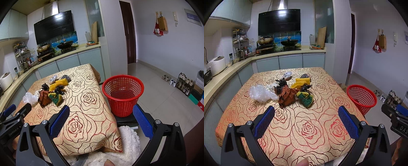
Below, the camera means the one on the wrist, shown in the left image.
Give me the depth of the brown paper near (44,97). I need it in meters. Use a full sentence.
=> The camera is separated from the brown paper near (44,97) by 0.301 m.
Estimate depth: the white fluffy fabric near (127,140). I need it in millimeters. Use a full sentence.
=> The distance from the camera to the white fluffy fabric near (127,140) is 238 mm.
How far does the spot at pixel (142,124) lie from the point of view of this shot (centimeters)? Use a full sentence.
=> Looking through the camera, the spot at pixel (142,124) is about 7.5 cm away.
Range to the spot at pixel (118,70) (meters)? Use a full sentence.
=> The distance between the lens and the spot at pixel (118,70) is 1.217 m.
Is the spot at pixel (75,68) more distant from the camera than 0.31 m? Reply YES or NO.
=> YES
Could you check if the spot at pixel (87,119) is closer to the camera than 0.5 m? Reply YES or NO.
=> YES
